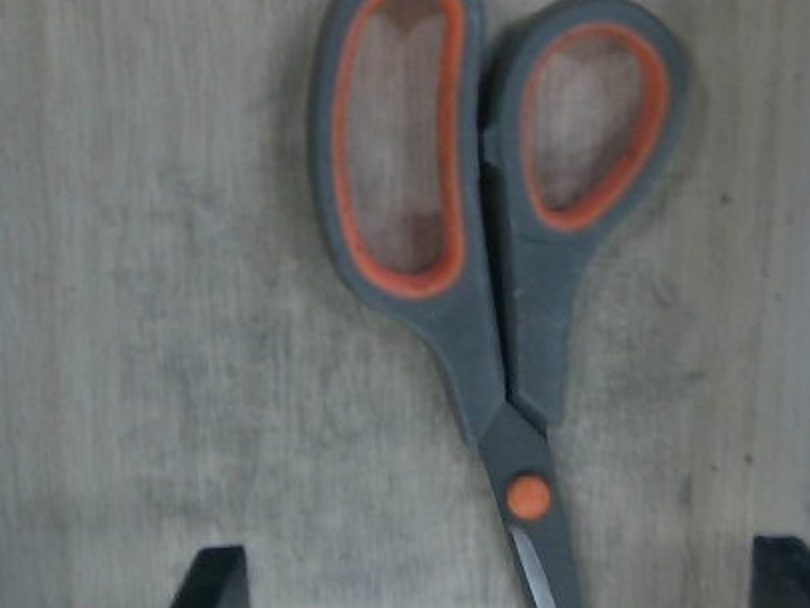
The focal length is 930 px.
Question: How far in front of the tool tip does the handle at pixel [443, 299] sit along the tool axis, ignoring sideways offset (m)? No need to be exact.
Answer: 0.04

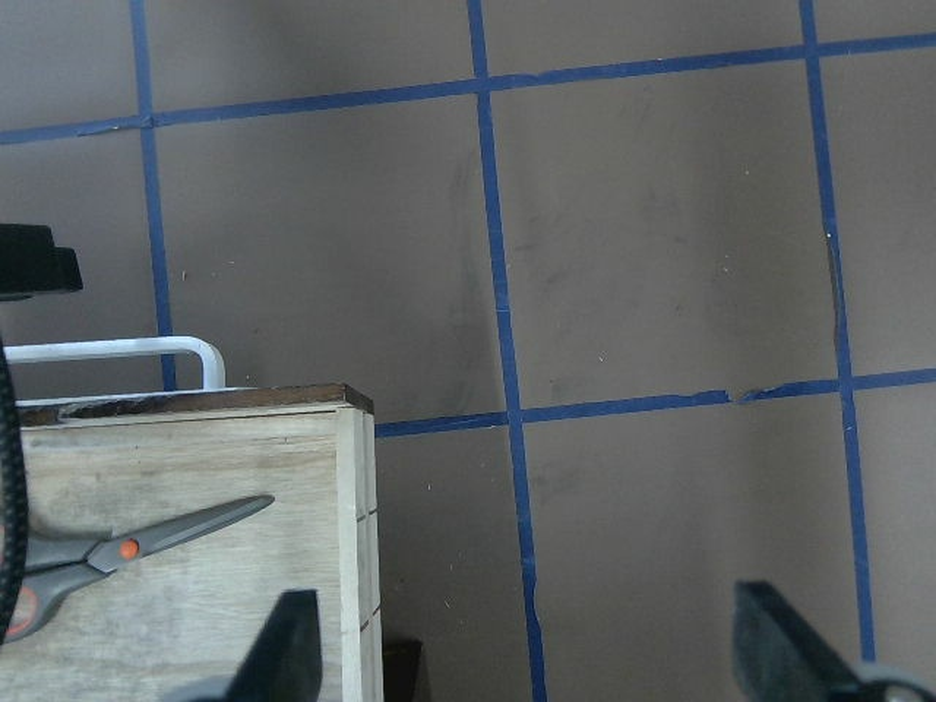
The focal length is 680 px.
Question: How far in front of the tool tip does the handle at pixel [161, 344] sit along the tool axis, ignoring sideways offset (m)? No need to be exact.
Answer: 0.20

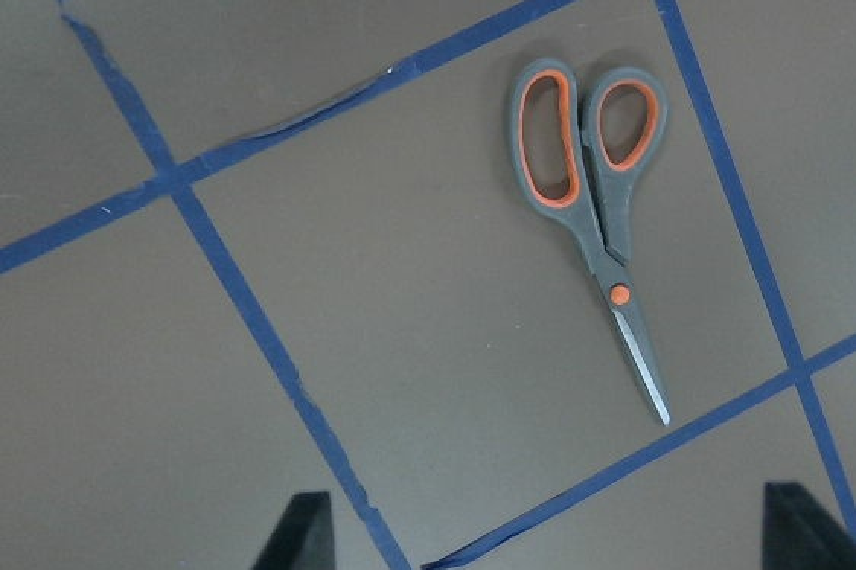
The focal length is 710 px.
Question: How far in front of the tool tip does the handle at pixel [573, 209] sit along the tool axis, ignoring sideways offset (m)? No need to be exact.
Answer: 0.18

